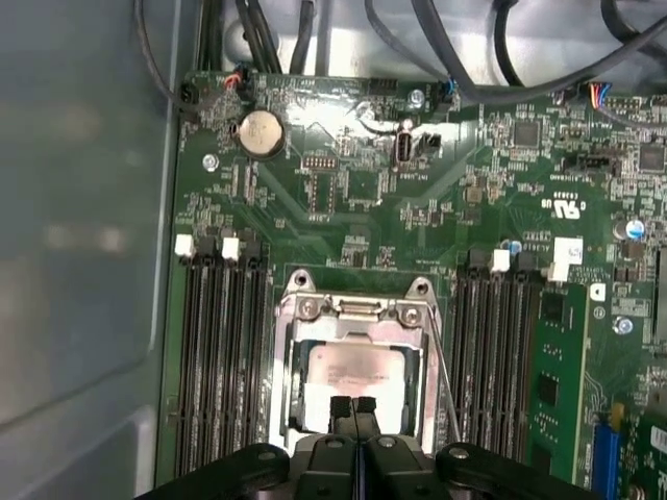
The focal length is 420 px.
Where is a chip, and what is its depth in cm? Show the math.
Pixel: (651, 155)
Edge pixels: (651, 145), (651, 171)
Size in the image = 171 - 145 = 26 px
Actual size: about 1.2 cm
Distance from the camera = focal length * actual size / size in the image = 420 * 1.2 / 26 = 19.4 cm
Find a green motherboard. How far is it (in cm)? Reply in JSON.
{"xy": [371, 184], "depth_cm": 19.2}
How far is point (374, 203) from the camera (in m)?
0.19
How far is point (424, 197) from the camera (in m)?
0.19
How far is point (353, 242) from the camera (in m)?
0.19
